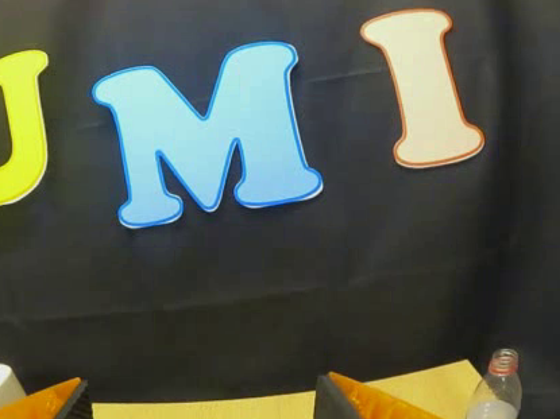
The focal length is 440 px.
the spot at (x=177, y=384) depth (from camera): 0.737 m
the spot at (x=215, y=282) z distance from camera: 0.715 m
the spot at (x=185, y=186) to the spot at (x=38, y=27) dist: 0.441 m
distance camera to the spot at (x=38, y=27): 0.637 m
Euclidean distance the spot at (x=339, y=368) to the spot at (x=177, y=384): 0.303 m
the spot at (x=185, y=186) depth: 0.694 m
